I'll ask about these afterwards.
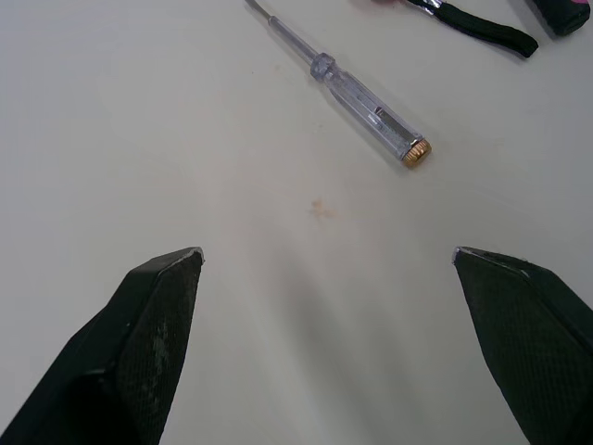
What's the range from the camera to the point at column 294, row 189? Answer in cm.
18.1cm

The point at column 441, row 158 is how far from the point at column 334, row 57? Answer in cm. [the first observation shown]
7.6cm

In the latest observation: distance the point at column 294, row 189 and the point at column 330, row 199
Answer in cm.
1.9cm

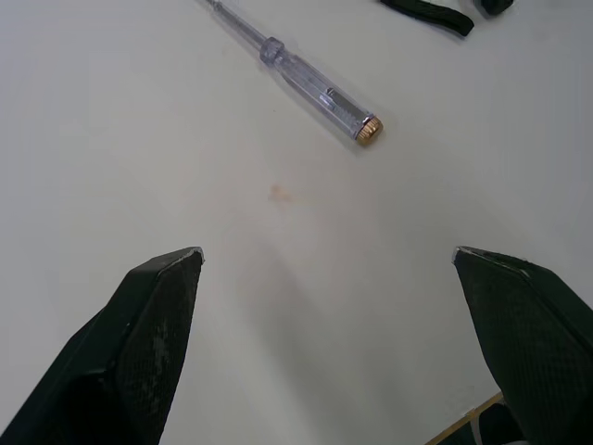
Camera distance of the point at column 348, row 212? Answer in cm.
16.8cm

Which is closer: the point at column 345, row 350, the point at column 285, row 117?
the point at column 345, row 350

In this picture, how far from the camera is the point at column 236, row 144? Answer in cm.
18.4cm

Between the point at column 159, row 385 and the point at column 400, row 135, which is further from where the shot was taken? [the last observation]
the point at column 400, row 135

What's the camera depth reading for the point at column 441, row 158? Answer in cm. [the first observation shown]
16.6cm

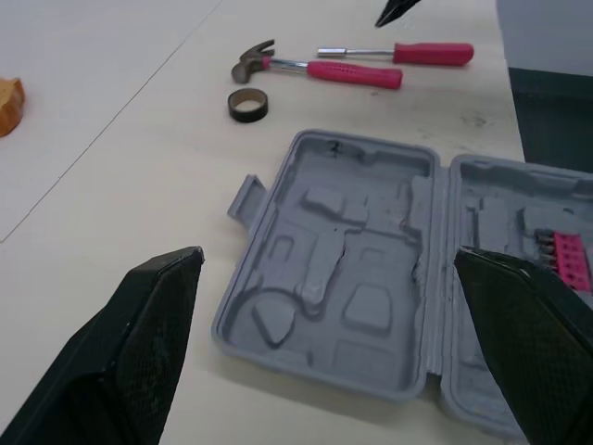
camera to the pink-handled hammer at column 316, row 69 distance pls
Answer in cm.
39.9cm

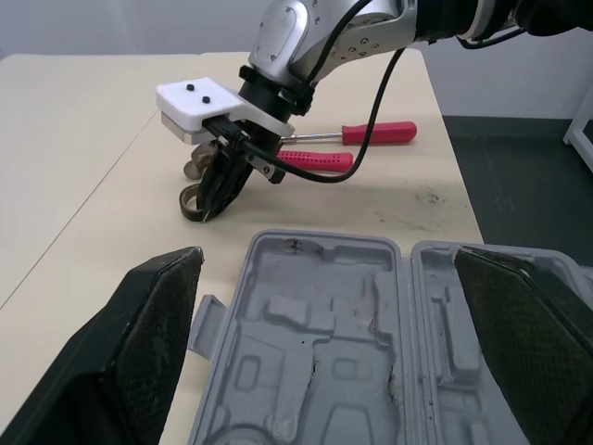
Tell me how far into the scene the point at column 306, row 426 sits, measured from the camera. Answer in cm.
20.9cm

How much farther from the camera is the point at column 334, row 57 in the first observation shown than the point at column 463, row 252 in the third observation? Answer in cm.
9.0cm

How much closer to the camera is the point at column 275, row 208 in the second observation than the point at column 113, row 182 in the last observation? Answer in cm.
23.7cm

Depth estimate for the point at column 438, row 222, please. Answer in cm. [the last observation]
33.4cm

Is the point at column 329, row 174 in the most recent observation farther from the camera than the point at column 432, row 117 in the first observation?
yes

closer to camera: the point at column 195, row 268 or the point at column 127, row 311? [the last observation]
the point at column 127, row 311

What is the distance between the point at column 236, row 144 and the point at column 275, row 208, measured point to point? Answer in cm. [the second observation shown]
4.0cm

